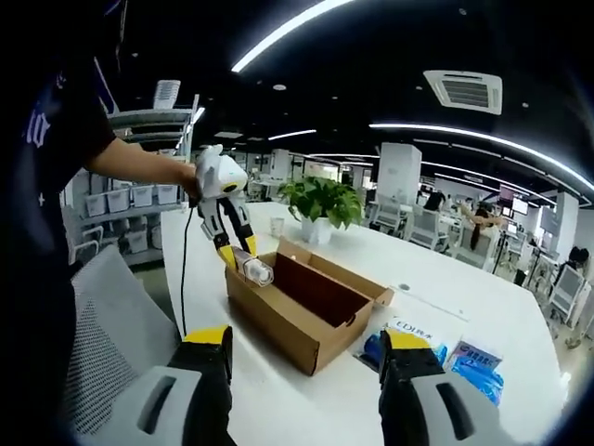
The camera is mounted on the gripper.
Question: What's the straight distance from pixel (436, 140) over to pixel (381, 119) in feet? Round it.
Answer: 6 feet

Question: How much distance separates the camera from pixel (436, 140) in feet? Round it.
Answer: 13 feet

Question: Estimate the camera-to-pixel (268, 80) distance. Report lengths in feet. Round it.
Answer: 8 feet

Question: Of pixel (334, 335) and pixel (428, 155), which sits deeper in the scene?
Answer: pixel (428, 155)

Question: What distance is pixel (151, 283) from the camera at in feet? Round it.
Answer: 5 feet

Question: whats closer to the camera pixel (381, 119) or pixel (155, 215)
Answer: pixel (155, 215)

